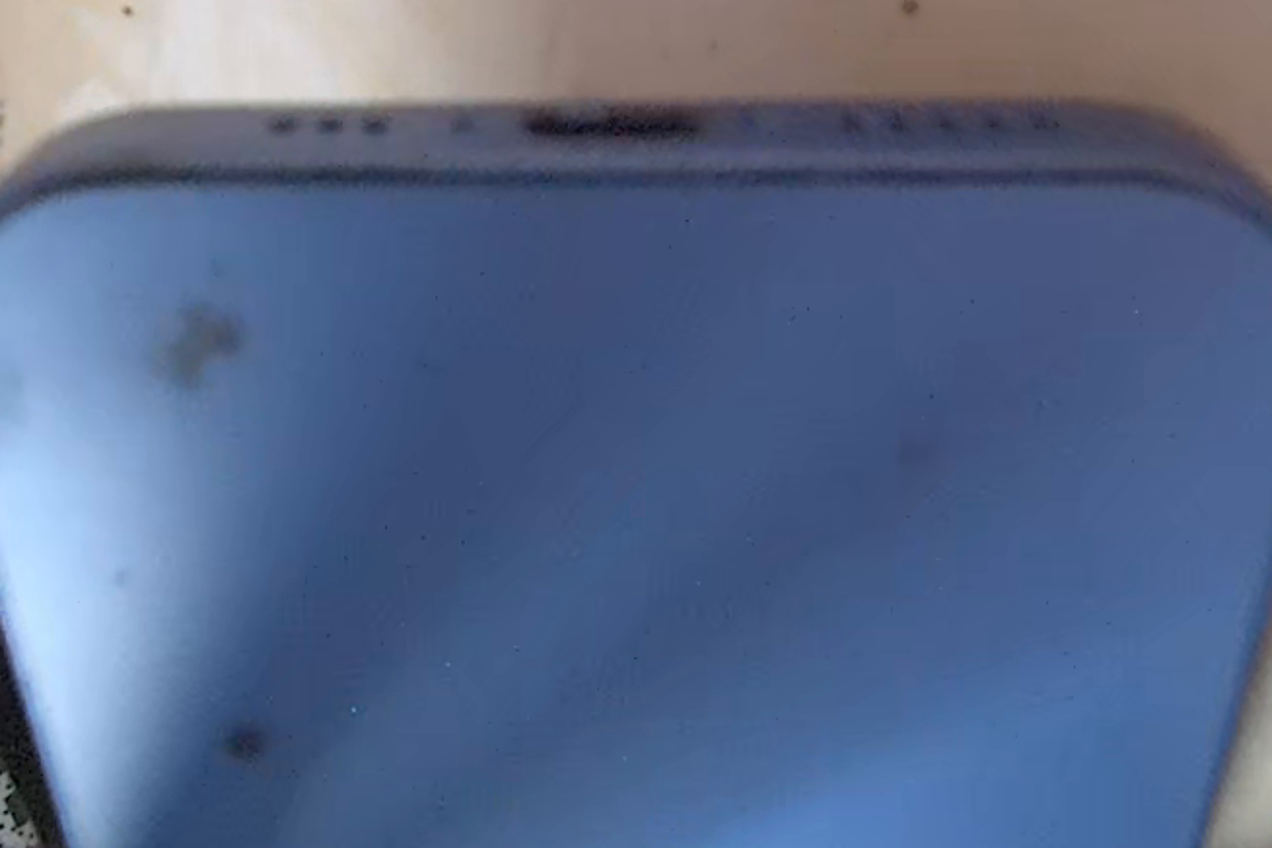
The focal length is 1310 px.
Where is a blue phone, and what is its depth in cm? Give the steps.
Position in the image: (603, 691)
Edges: (58, 806), (1211, 794)
Size in pixels = √((1211 - 58)² + (806 - 794)²) = 1153 px
Actual size ≈ 6.8 cm
Distance from the camera = focal length · actual size / size in pixels = 1310 · 6.8 / 1153 = 7.7 cm
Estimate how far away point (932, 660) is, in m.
0.071
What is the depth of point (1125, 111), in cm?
6.9
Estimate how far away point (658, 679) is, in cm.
7.3
